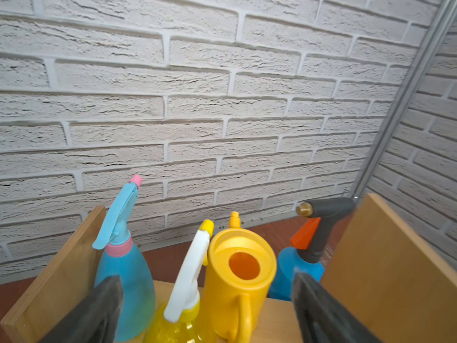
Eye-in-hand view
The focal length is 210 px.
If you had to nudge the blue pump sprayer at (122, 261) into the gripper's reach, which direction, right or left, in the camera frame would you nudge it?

right

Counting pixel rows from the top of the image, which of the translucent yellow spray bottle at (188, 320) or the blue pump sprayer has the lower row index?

the blue pump sprayer

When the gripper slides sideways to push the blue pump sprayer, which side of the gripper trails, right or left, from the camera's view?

right

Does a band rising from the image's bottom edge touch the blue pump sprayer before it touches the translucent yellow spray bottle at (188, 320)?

no

